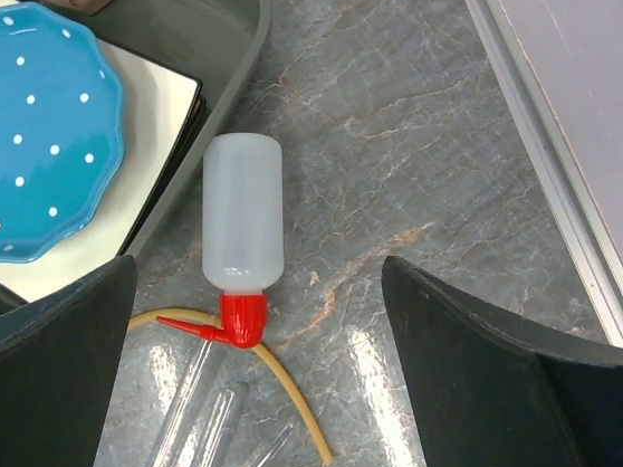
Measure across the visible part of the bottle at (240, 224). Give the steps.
Actual size ≈ 14.6 cm
Endpoints: (209, 338), (264, 137)
Apparent size = √((264 - 209)² + (338 - 137)²) = 208 px
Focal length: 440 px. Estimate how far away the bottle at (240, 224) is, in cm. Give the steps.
Distance from the camera = focal length × actual size / apparent size = 440 × 14.6 / 208 = 30.9 cm
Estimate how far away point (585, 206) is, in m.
0.320
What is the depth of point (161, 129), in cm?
33.6
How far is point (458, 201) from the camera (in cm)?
33.3
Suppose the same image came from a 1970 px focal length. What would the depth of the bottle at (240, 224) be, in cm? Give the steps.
Distance from the camera = focal length × actual size / apparent size = 1970 × 14.6 / 208 = 138.3 cm
